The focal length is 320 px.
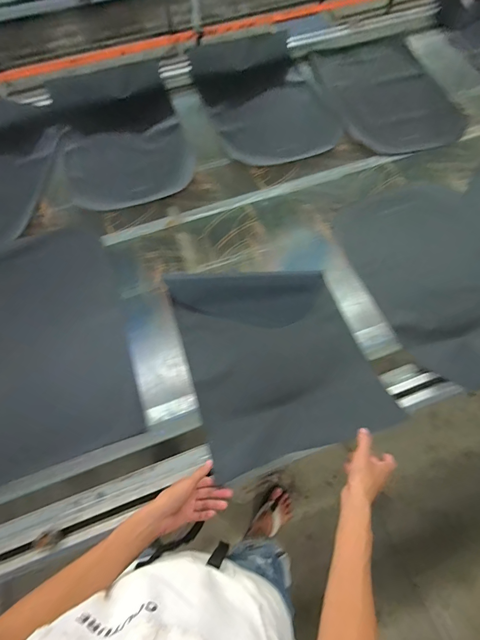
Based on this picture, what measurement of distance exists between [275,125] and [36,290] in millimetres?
1042

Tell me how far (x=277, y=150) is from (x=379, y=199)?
17.78 inches

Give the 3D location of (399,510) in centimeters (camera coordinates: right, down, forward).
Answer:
(67.7, 80.7, 134.5)

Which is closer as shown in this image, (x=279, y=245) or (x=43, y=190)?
(x=279, y=245)

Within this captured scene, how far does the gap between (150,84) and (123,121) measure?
18.3cm

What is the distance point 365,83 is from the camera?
1.31 metres

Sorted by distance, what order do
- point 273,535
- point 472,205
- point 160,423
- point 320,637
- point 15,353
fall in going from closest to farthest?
1. point 320,637
2. point 160,423
3. point 15,353
4. point 472,205
5. point 273,535

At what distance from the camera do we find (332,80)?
129.8 cm

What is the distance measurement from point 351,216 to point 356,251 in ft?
0.38

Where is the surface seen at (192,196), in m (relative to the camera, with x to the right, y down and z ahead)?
(-0.155, -0.398, 1.022)

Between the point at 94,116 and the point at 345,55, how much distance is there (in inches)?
43.71

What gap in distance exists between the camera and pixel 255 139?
1.21 meters

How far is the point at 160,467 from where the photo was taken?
27.15 inches

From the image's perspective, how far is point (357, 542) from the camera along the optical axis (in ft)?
1.47

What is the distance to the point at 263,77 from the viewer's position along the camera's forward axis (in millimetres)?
1263

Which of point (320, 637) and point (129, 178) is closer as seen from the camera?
point (320, 637)

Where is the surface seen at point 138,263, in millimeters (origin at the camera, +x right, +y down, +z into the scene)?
(-290, -160, 904)

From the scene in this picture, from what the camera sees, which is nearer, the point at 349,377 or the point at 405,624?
the point at 349,377

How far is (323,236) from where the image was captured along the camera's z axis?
3.051ft

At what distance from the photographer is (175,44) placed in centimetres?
206.7

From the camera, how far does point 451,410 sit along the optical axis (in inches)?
54.11

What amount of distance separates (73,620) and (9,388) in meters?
0.70

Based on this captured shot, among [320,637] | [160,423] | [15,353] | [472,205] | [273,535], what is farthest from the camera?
[273,535]
